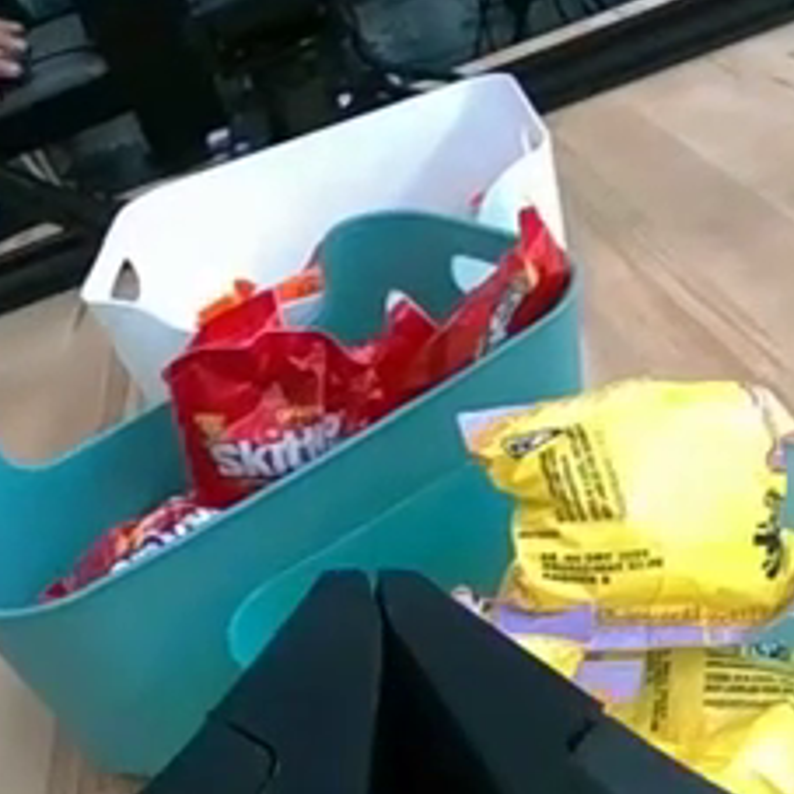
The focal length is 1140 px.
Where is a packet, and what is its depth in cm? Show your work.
Position in the image: (641, 463)
Edges: (517, 538), (784, 485)
Size in the image = √((784 - 517)² + (538 - 485)²) = 272 px
Real size ≈ 5.8 cm
Depth = focal length · real size / size in the image = 1140 · 5.8 / 272 = 24.3 cm
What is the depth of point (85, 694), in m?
0.295
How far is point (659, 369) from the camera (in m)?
0.420
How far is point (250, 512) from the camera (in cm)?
28.4
